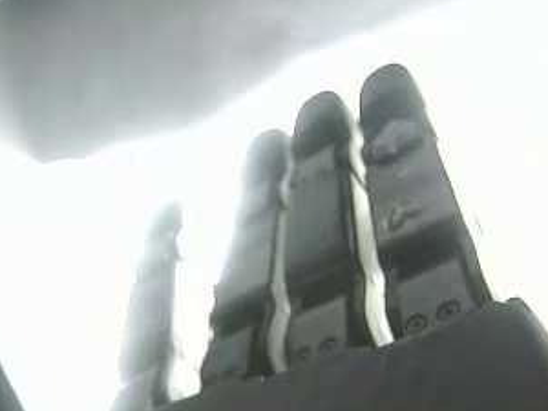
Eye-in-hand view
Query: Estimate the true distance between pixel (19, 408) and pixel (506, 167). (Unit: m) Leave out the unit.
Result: 0.513
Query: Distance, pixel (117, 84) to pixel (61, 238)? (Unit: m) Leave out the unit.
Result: 0.161
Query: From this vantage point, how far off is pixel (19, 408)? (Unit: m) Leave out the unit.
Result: 0.579
